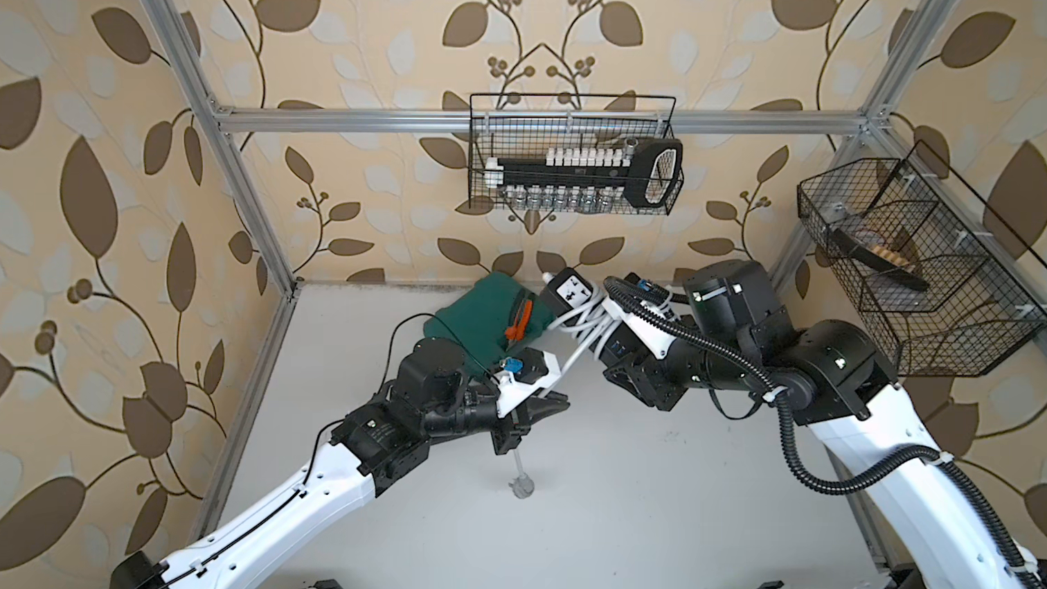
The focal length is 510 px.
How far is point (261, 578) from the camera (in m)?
0.445
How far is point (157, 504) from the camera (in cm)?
82.4
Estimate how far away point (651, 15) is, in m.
0.814
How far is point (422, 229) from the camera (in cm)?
114.0
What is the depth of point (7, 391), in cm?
57.4
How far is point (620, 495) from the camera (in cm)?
90.7
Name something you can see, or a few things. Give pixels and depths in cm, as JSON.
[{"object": "orange black pliers", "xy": [514, 335], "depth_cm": 106.9}, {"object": "black socket bit set", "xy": [645, 173], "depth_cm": 85.5}, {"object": "dark tool in right basket", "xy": [887, 258], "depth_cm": 76.0}]
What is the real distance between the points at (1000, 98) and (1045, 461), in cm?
48.6
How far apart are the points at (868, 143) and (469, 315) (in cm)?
81.5
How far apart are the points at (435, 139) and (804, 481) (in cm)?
84.7
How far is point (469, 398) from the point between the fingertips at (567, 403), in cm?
14.0
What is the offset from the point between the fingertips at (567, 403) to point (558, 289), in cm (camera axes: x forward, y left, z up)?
-3.4, 1.6, 14.3
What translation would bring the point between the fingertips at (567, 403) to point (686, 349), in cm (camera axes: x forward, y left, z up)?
-13.2, -10.5, 7.3
